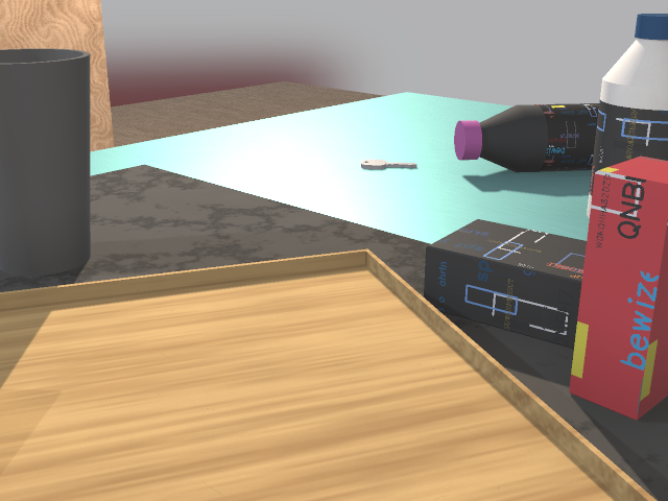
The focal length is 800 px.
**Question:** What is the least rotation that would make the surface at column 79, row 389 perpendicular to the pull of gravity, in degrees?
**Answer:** 0

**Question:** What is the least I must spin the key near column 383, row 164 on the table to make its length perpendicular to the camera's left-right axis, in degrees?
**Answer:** 84

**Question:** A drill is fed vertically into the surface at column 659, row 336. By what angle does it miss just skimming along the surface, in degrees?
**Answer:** 0

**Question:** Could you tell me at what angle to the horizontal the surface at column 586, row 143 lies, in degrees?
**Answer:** 88

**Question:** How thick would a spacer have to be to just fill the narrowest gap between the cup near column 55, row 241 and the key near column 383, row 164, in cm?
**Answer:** 25.0

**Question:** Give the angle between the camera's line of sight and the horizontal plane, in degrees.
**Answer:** 20

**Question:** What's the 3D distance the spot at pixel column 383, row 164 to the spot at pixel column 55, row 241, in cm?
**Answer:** 29.3

